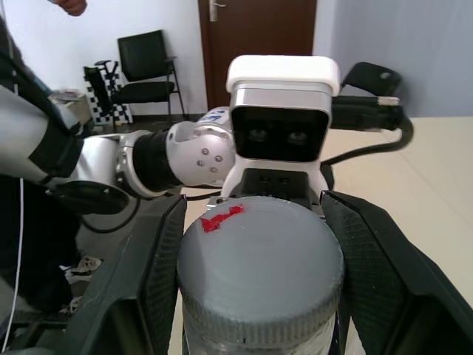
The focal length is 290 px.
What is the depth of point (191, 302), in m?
0.072
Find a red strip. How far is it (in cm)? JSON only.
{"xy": [209, 225], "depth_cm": 8.7}
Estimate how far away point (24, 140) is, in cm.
23.2
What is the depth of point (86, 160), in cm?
26.7
